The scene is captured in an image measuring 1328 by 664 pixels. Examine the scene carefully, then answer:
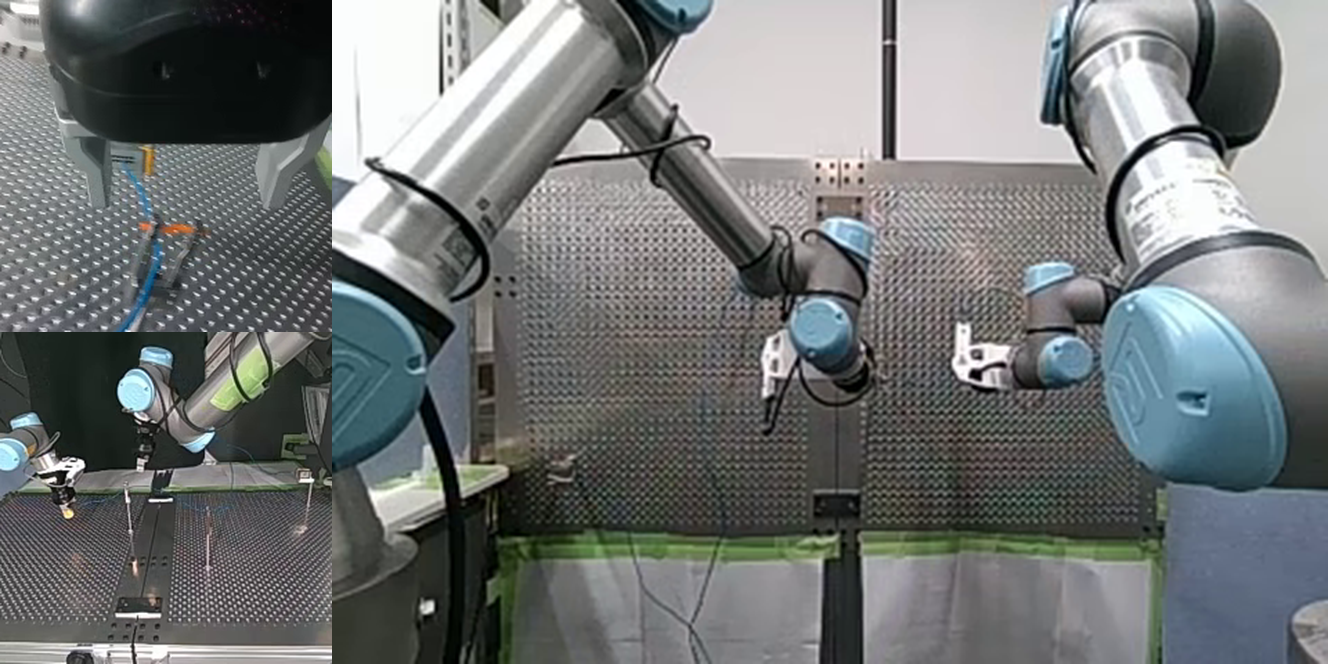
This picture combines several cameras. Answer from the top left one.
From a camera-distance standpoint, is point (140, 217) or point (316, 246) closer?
point (140, 217)

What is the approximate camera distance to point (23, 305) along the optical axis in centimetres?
35.8

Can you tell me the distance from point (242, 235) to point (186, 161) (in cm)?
15.4

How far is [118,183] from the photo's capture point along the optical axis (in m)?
0.539

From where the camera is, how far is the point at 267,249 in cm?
51.8

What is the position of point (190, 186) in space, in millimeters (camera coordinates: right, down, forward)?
(33, 27, 585)

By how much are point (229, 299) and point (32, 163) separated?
278 millimetres

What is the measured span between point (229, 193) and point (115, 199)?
0.169 m

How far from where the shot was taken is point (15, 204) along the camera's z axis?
17.92 inches

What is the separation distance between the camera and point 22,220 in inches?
17.25

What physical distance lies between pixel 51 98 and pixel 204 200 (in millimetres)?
294

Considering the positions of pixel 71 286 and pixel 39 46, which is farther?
pixel 39 46

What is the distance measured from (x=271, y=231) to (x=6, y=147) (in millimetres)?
346

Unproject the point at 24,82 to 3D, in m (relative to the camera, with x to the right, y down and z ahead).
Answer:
(-0.224, -0.133, 0.693)

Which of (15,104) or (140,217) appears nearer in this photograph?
(140,217)

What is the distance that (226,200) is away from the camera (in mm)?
581

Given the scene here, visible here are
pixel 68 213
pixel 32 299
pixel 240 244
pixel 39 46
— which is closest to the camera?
pixel 32 299

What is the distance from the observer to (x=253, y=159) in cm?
70.7

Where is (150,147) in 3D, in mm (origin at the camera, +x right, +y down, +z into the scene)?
(-15, -18, 416)

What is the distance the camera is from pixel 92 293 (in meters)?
0.388

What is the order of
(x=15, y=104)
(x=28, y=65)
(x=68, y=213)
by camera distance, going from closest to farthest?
(x=68, y=213) → (x=15, y=104) → (x=28, y=65)

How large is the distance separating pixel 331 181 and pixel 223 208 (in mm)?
253

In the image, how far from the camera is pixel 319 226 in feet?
1.945
